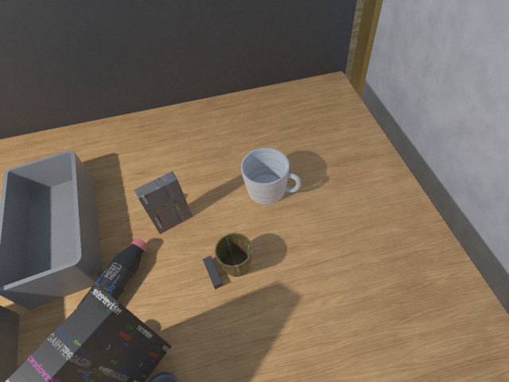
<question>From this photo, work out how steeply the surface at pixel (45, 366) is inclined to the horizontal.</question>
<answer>0°.</answer>
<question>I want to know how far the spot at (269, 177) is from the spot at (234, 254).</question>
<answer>19.8 centimeters.</answer>
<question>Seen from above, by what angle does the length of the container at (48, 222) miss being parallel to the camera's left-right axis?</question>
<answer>69°.</answer>
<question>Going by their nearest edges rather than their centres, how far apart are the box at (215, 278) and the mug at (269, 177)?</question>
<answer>15.2 centimeters.</answer>
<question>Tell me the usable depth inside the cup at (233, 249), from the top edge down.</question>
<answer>5.9 centimeters.</answer>
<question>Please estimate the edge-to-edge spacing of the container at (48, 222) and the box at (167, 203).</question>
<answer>11.5 centimeters.</answer>
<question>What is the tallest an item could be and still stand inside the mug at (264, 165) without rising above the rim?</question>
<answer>7.5 centimeters.</answer>
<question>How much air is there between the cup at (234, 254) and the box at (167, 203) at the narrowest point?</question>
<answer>11.6 centimeters.</answer>
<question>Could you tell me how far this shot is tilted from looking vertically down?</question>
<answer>37°.</answer>
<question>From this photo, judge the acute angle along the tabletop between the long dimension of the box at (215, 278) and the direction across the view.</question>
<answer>65°.</answer>
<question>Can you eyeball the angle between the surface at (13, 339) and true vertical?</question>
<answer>0°.</answer>
